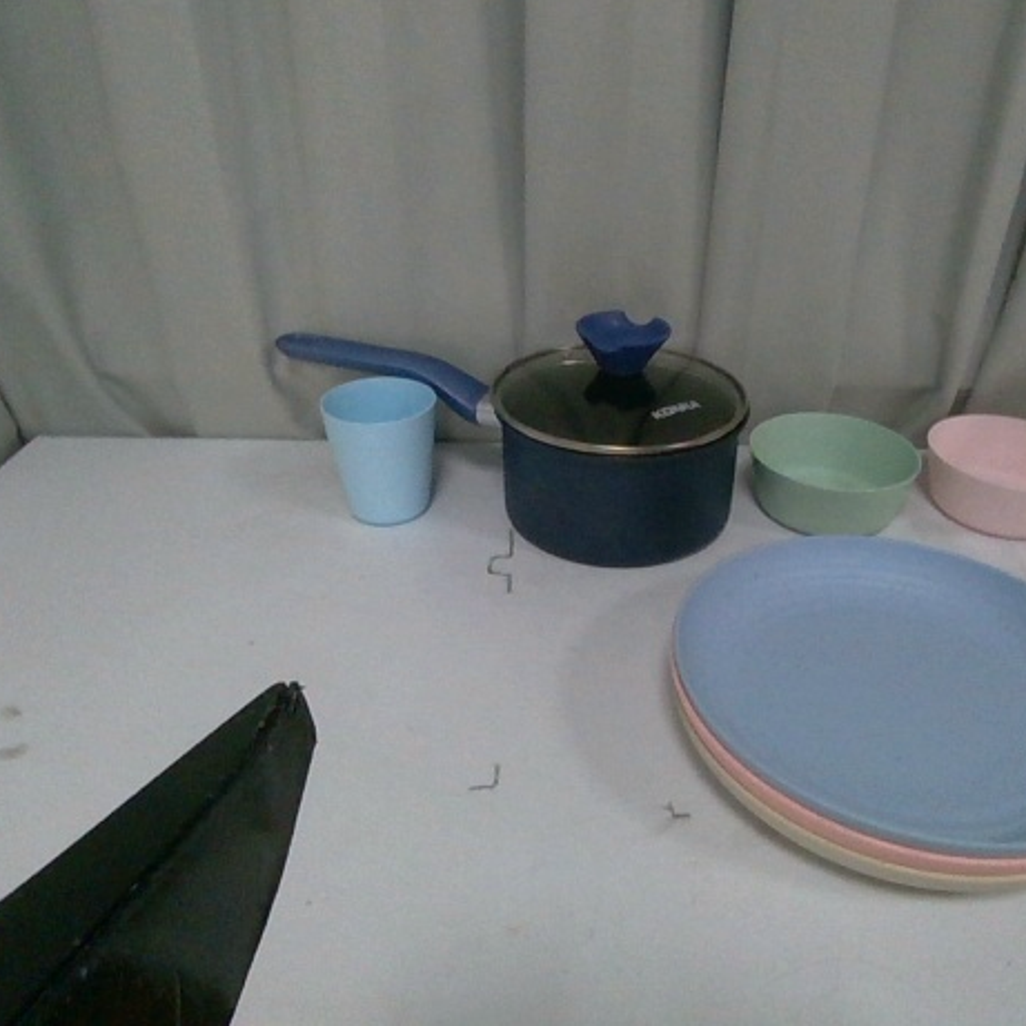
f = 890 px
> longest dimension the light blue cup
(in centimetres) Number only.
10.3
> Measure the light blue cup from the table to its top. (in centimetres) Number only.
8.6
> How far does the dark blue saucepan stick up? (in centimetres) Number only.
13.5
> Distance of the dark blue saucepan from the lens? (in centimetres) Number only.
54.7
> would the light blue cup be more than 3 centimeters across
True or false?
true
